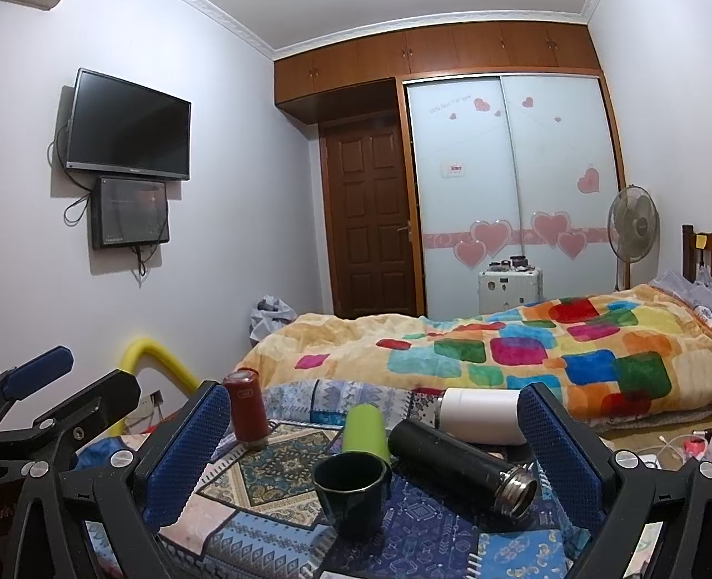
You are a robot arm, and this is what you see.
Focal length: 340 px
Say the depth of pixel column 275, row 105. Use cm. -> around 251.1 centimeters
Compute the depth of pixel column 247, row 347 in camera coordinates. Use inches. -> around 83.2 inches
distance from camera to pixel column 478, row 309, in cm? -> around 226.9 centimeters
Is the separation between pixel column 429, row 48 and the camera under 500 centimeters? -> yes
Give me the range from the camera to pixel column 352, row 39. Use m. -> around 2.202 meters
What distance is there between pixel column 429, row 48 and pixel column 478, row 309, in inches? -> around 77.2 inches
